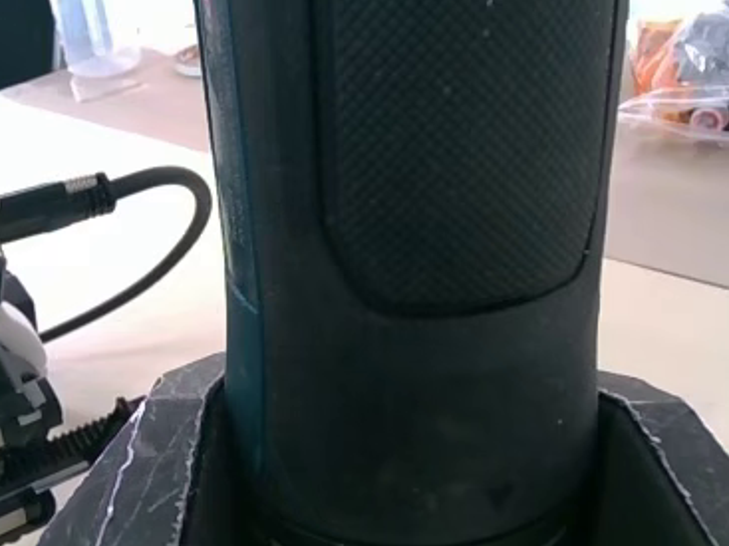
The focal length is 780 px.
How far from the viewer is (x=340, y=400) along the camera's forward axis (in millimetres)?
68

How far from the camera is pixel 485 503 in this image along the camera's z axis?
72 mm

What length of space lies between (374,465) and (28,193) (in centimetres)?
15.7

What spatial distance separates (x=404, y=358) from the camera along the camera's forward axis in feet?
0.218

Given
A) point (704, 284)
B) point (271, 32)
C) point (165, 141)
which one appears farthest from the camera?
point (165, 141)

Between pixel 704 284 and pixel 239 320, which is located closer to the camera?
pixel 239 320

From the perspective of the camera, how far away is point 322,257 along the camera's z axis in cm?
6.4

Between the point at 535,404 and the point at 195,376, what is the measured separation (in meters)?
0.037

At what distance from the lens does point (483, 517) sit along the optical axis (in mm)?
73

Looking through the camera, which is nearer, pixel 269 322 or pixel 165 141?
pixel 269 322

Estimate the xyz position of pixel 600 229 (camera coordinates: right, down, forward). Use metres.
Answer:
(0.021, -0.004, 0.071)

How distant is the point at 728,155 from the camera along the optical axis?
0.514m

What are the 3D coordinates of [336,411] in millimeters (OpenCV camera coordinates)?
(-2, 12, 69)

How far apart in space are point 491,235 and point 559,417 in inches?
0.81

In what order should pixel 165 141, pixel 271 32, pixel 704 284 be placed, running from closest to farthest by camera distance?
1. pixel 271 32
2. pixel 704 284
3. pixel 165 141

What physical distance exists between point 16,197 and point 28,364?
0.146ft

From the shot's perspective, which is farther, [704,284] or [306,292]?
[704,284]

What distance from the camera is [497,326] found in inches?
2.63

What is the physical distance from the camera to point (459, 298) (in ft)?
0.214

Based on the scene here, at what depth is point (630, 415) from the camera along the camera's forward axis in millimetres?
77

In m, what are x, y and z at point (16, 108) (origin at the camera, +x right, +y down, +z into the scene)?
(-0.306, -0.145, 0.680)
